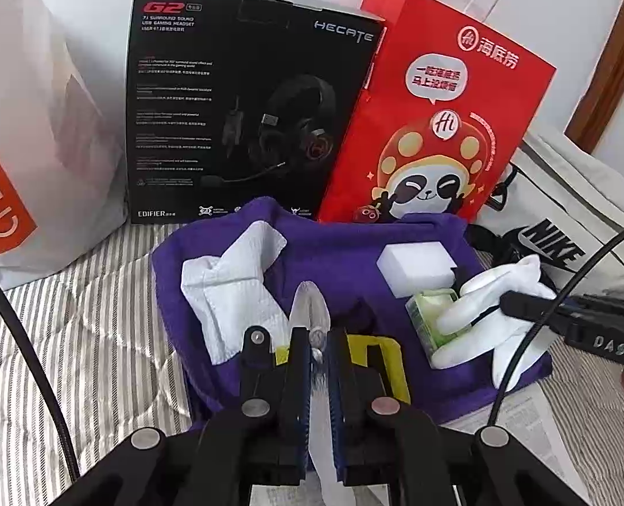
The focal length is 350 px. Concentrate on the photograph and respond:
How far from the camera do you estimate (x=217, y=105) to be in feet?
0.896

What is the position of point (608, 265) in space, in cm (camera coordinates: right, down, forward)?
(41.7, 2.0, 36.5)

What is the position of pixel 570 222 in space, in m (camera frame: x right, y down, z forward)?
(0.353, -0.040, 0.387)

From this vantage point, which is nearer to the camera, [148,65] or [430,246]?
[148,65]

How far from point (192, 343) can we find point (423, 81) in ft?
1.009

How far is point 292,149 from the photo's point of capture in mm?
330

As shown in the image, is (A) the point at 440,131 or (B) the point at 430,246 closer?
(A) the point at 440,131

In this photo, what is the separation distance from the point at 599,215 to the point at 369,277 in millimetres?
343

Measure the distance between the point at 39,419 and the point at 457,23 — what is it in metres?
0.483

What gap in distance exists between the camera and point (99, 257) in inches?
11.72

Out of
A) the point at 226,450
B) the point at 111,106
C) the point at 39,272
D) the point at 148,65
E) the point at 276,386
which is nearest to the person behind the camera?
the point at 226,450

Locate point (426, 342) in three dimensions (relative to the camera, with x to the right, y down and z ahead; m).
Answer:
(0.106, 0.083, 0.306)

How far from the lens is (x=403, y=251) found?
0.360 meters

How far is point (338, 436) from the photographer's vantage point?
7.3 cm

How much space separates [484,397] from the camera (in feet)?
0.843

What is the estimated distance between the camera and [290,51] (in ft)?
0.838

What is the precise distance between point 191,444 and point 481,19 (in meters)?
0.499

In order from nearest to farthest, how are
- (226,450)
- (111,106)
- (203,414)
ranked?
(226,450)
(203,414)
(111,106)

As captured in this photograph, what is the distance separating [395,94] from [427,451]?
1.036ft

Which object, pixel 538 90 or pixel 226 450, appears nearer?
pixel 226 450

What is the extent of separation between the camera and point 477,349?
226 millimetres

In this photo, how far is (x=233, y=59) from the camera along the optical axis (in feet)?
0.810

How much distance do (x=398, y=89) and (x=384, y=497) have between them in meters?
0.349
